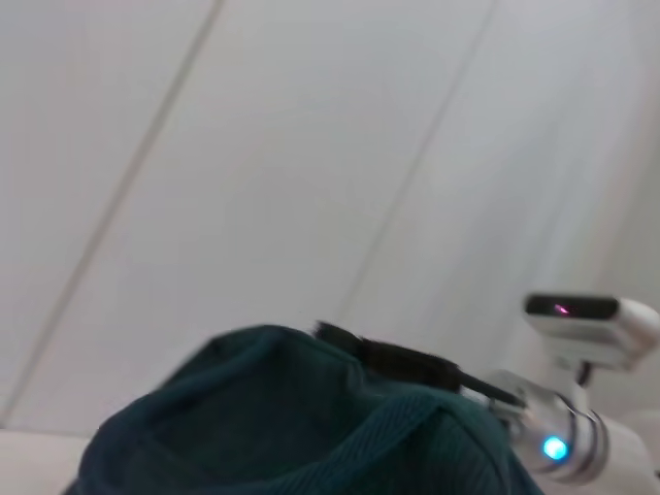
Point (x=87, y=359) has a depth from the camera of 20.9 inches.
Point (x=58, y=401) has a depth from the camera of 20.7 inches.
Point (x=568, y=177) has a depth from the camera of 49.1 inches.
Point (x=395, y=252) has a depth from the camera of 33.1 inches.
Point (x=587, y=166) has a depth from the camera of 51.5 inches.
Point (x=168, y=337) has a depth from the camera of 23.3 inches.
Point (x=168, y=337) lies at a distance from point (x=87, y=359) of about 3.2 inches.
A string stretched from point (x=395, y=252) to point (x=587, y=166) would measure 26.4 inches.
